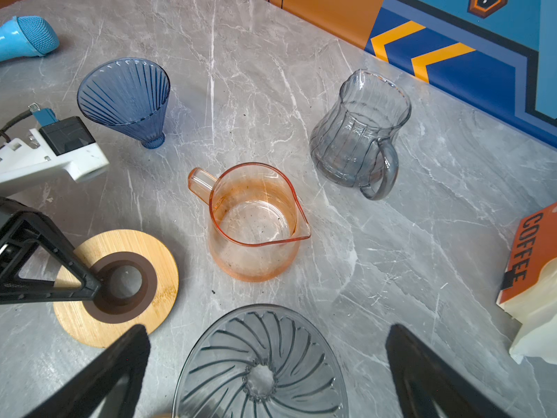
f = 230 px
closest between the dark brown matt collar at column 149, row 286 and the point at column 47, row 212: The dark brown matt collar at column 149, row 286.
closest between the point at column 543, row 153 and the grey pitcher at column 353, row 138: The grey pitcher at column 353, row 138.
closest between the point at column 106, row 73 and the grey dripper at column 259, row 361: The grey dripper at column 259, row 361.
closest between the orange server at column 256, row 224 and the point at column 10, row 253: The point at column 10, row 253.
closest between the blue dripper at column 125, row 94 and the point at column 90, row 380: The point at column 90, row 380.
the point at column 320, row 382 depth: 16.8 centimeters.
